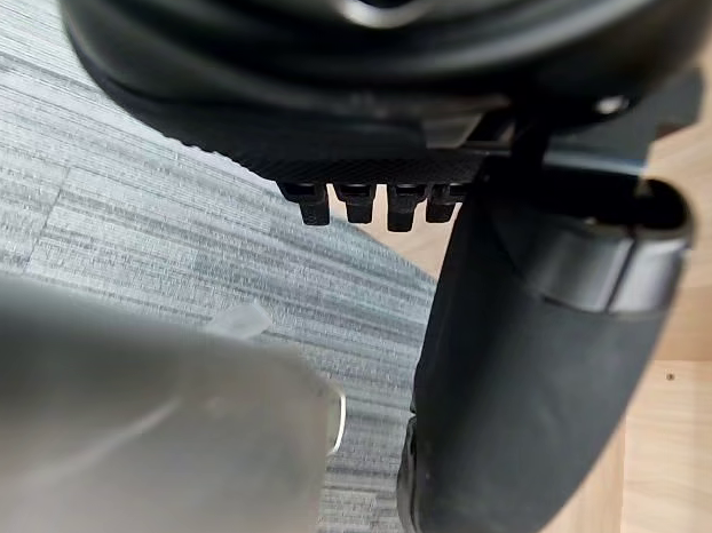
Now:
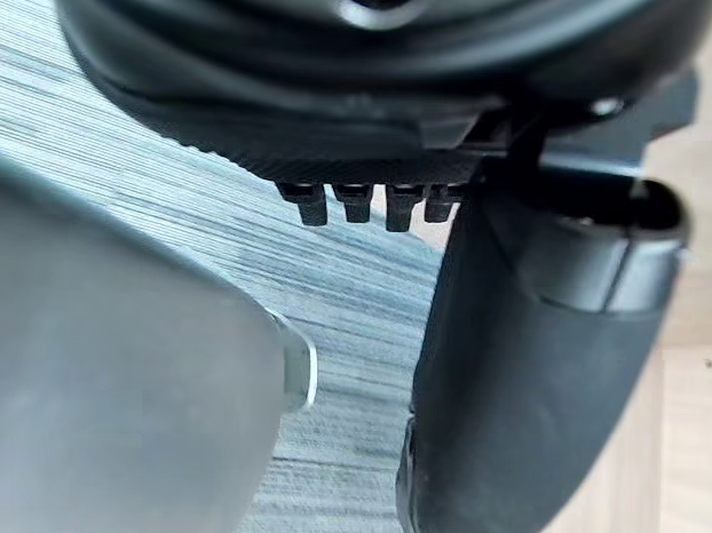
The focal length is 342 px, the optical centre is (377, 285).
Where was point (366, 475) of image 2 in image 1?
[329, 493]
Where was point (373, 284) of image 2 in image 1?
[342, 293]
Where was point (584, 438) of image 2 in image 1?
on the gripper
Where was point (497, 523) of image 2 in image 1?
on the gripper
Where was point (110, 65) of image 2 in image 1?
on the gripper
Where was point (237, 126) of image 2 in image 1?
on the gripper
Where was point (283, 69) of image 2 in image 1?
on the gripper
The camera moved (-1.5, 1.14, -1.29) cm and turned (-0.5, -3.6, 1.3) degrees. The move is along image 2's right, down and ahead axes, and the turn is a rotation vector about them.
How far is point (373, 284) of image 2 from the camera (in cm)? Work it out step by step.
In image 1: (342, 293)
Lens distortion: small
Corrected for the turn = (342, 293) rotated by (0.5, 3.6, -1.3) degrees = (364, 291)
Parallax in x = 364 - 373 = -9 px, too small to triangulate
Depth by eye ~ 53.4 cm
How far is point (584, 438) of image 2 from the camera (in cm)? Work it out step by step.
In image 1: it moves with the camera, so can't triangulate
Depth by eye ~ 5.3 cm
